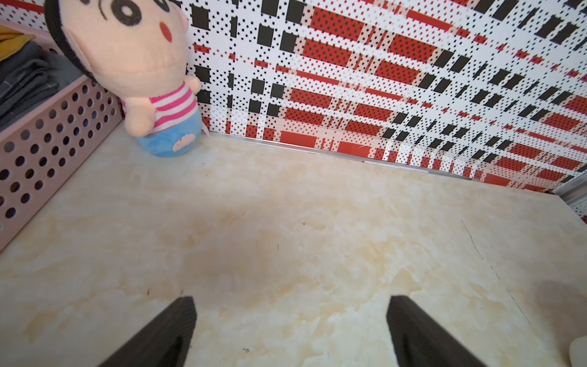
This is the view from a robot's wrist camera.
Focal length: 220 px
The distance between the lens and the point at (165, 42) is 21.0 cm.
The scene depth at the point at (122, 157) is 27.2 cm.
The point at (540, 226) lies at roughly 44.5 cm from the camera.
Looking at the point at (157, 95) and the point at (504, 248), the camera sits closer to the point at (157, 95).
Between the point at (95, 126) and the point at (191, 269), the lens is nearest to the point at (191, 269).
